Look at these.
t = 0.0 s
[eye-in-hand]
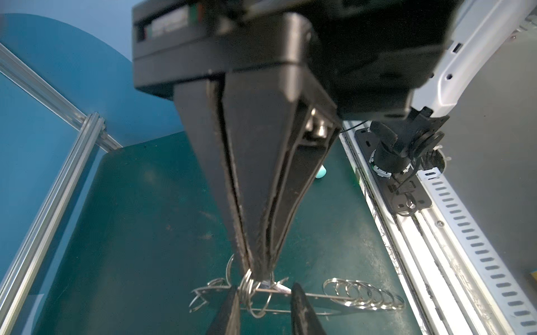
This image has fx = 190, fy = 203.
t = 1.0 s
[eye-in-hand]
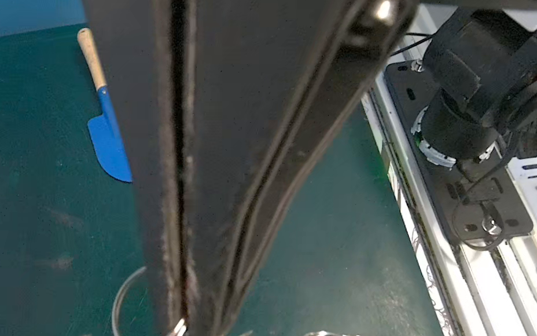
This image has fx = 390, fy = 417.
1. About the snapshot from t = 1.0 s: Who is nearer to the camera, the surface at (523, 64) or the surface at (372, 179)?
surface at (523, 64)
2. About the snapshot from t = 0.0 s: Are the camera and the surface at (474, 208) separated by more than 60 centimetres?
Nope.
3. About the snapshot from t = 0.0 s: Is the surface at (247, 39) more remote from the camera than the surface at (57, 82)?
Nope.
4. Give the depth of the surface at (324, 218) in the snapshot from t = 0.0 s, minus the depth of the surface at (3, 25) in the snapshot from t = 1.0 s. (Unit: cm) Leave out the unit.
-15.1
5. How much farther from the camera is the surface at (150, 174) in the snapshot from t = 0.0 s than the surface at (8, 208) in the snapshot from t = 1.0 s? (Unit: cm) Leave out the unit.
14.6
